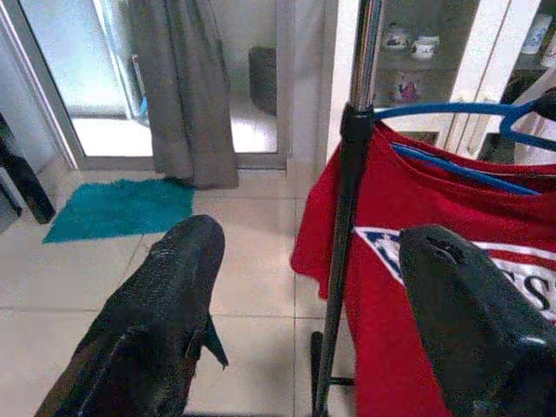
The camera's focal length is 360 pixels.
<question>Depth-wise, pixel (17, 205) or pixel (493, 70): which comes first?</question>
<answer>pixel (493, 70)</answer>
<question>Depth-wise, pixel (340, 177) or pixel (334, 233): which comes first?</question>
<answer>pixel (340, 177)</answer>
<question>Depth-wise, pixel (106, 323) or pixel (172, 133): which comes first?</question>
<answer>pixel (106, 323)</answer>
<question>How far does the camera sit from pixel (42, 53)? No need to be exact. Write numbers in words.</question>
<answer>one thousand two hundred six millimetres</answer>
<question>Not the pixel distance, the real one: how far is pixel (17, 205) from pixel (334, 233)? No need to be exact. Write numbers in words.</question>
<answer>one thousand two hundred fifty-one millimetres</answer>
